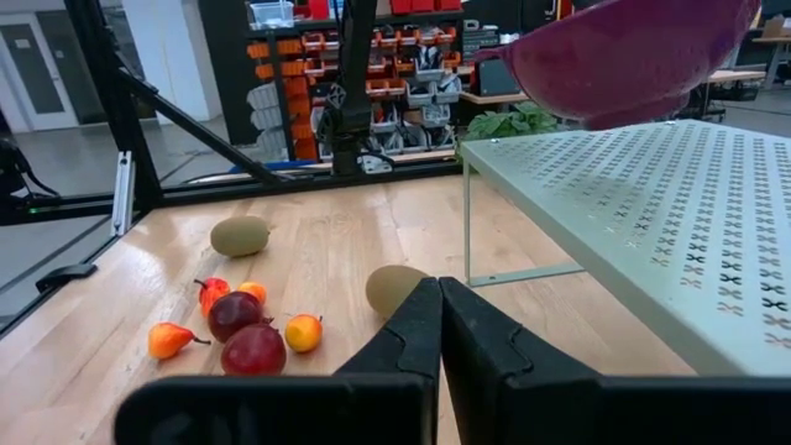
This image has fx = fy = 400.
Looking at this photo directly, which side of the picture is the elongated fruit seen at <171, 338> on, left or right?
Answer:
left
If we cropped this photo down to only its right half, would the dark red round fruit seen at <253, 351> still be in it?
Answer:
no
